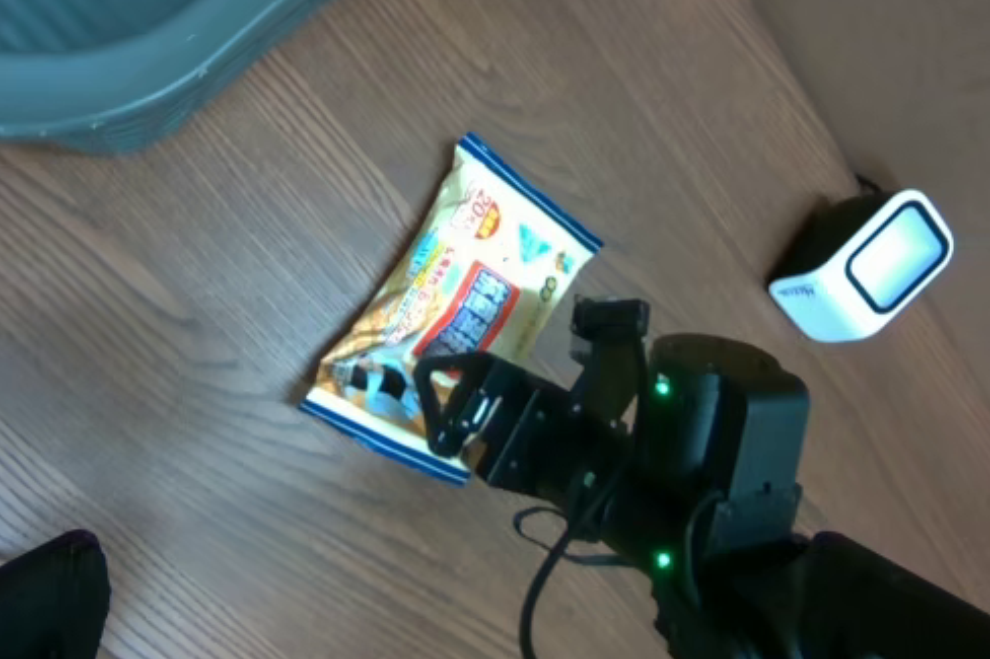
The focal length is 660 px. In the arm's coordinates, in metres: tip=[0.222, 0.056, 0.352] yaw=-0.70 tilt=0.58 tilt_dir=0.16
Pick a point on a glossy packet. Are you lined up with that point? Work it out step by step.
Glossy packet: at (485, 272)
Spot straight below the gripper: (218, 372)
Gap right in the image: about 0.175 m
Gap up in the image: about 0.069 m
Image right, in the arm's axes = (cos(yaw), sin(yaw)) = (cos(-0.70), sin(-0.70)) = (0.765, -0.644)
Image up, in the arm's axes = (-sin(yaw), cos(yaw)) = (0.644, 0.765)
Move = gap right * image right + gap up * image up = 0.175 * (0.765, -0.644) + 0.069 * (0.644, 0.765) = (0.178, -0.060) m
New position = tip + move = (0.222, 0.056) + (0.178, -0.060) = (0.400, -0.004) m
Distance to move = sqrt(0.178^2 + (-0.060)^2) = 0.188 m
Lined up (within 0.02 m)? 0.188 >= 0.02, so no
